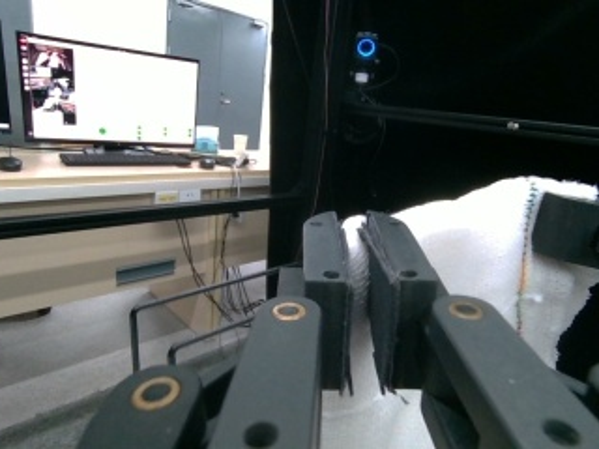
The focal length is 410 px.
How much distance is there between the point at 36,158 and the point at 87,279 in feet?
1.473

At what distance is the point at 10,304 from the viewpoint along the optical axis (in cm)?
121.3

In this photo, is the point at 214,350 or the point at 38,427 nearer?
the point at 38,427

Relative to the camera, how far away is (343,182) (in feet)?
4.859

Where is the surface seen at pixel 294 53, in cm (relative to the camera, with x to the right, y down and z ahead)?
(-1.4, -54.5, 129.0)

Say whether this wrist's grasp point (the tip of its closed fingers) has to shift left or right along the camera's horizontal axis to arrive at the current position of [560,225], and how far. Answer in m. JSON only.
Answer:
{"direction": "right", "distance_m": 0.083}

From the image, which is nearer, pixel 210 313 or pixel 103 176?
pixel 103 176

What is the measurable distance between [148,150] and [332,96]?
802 mm

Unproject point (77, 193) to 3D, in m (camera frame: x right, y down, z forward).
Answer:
(-0.650, -0.091, 1.204)

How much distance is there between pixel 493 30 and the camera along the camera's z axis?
41.70 inches

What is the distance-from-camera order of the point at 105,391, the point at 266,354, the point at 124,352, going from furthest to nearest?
the point at 124,352 > the point at 105,391 > the point at 266,354

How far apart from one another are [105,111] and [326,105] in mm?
832

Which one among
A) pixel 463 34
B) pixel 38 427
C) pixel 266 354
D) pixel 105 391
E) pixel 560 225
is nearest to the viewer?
pixel 266 354

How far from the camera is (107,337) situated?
1.692 meters

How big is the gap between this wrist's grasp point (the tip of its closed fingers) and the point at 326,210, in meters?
1.364

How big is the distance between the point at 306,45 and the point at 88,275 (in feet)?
3.355

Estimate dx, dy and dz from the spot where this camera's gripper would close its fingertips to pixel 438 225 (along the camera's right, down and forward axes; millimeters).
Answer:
(37, -7, 29)

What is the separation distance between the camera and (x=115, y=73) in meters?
1.502

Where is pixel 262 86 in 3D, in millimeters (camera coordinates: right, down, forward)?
(-476, -1816, 5371)

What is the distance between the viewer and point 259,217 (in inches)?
68.05

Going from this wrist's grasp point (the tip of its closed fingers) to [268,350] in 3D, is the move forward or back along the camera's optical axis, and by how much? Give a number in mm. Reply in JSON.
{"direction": "back", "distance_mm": 53}

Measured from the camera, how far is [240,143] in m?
2.050

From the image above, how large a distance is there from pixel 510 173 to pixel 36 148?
1.592 meters

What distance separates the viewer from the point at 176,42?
444.4 cm

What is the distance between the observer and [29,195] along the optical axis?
3.679 feet

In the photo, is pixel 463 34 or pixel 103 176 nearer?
pixel 463 34

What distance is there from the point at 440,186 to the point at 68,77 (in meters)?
1.316
